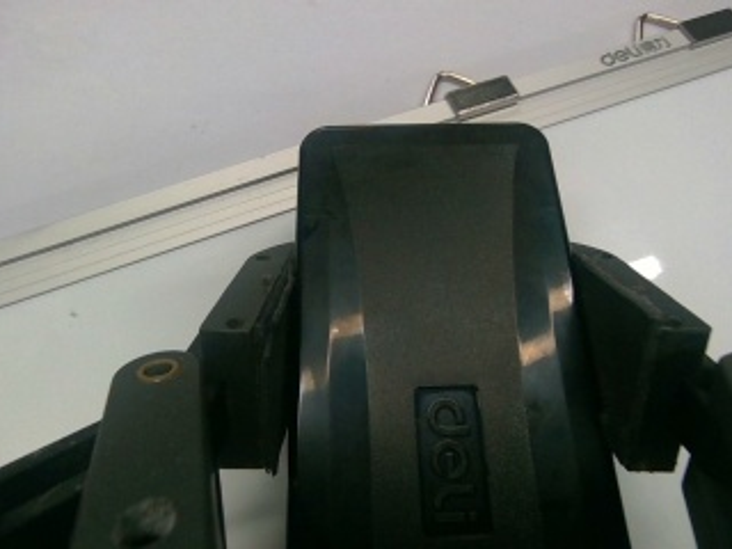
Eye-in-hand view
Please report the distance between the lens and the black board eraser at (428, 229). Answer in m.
About 0.088m.
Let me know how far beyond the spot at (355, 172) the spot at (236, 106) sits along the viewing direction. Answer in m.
About 0.057m.
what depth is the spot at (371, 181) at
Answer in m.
About 0.093m.
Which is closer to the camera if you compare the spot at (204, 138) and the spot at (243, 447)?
The spot at (243, 447).
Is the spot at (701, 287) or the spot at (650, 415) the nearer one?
The spot at (650, 415).
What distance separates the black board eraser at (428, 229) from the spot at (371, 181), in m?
About 0.014m.
